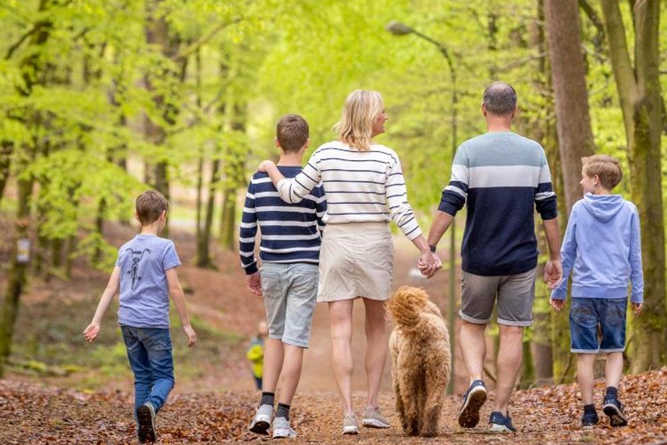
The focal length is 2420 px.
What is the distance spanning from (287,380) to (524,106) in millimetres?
30542

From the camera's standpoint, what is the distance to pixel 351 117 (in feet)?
58.6

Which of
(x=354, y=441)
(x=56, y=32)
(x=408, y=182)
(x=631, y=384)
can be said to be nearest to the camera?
(x=354, y=441)

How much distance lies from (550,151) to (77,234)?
39.4 feet

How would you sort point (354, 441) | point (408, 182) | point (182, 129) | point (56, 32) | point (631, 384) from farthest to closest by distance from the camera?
1. point (408, 182)
2. point (182, 129)
3. point (56, 32)
4. point (631, 384)
5. point (354, 441)

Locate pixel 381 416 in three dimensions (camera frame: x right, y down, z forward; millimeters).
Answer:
(402, 1631, 20364)

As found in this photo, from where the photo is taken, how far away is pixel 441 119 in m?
59.5

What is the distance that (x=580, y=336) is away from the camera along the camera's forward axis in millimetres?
17213

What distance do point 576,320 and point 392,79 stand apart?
45296mm

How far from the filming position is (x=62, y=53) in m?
43.8

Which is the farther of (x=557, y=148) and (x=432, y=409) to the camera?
(x=557, y=148)

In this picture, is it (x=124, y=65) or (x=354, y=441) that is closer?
(x=354, y=441)

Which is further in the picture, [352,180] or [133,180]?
[133,180]

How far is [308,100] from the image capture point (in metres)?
65.7

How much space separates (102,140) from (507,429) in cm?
2748

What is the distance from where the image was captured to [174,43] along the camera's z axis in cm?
7471

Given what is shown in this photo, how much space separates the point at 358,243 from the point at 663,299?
47.0 ft

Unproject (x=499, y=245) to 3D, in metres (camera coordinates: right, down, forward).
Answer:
(1.19, 0.16, 17.29)

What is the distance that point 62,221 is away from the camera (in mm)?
47121

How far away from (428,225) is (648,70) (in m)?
46.8

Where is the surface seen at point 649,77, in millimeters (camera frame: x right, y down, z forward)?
(4194, -1924, 32017)

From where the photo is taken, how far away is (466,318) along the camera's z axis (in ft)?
57.7

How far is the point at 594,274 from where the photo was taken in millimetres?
17092
